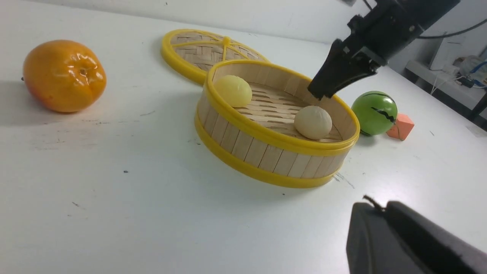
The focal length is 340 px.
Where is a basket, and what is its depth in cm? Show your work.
Location: (249, 135)
Opposite edges: (201, 95), (346, 154)
Apparent size = sqrt((346 - 201)^2 + (154 - 95)^2) = 157 px
Actual size ≈ 19.7 cm
Depth = focal length * actual size / apparent size = 340 * 19.7 / 157 = 42.7 cm
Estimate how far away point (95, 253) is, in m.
0.274
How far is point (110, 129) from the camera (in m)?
0.404
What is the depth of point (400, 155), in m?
0.593
